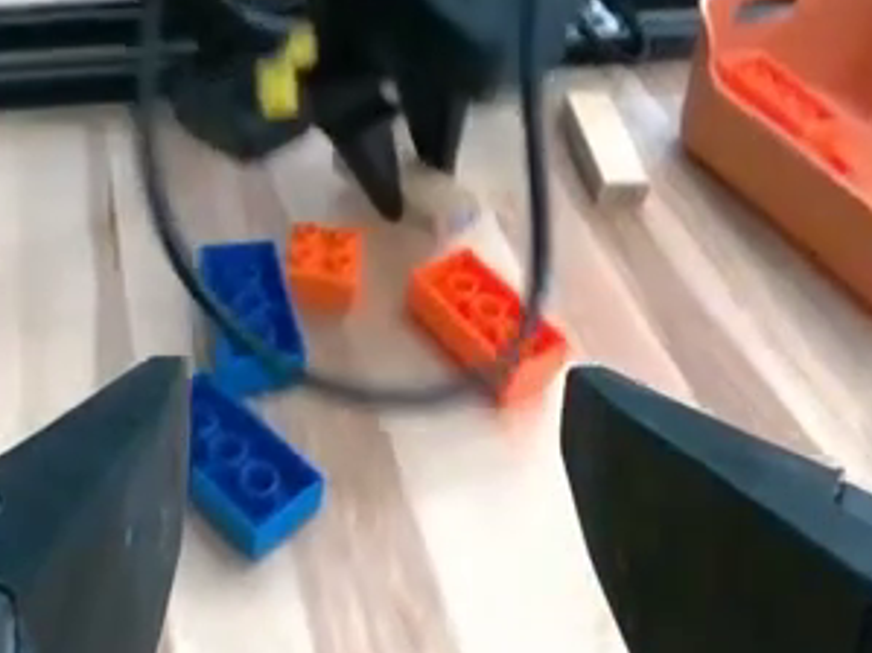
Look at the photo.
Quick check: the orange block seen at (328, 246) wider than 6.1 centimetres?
No
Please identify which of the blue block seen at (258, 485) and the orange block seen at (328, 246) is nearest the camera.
The blue block
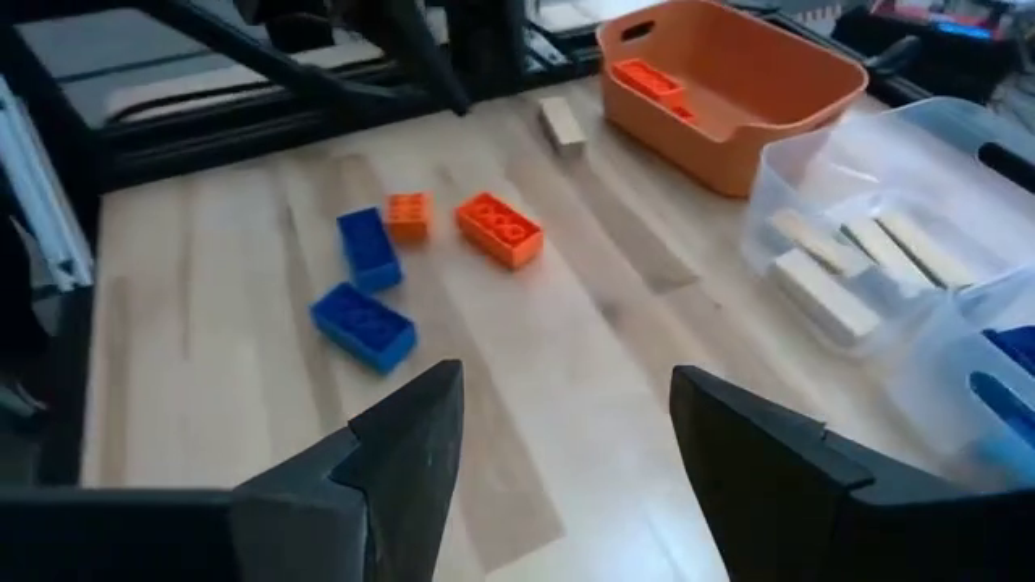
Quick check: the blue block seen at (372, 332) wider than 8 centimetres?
No
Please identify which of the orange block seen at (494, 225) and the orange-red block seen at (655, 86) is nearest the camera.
The orange block
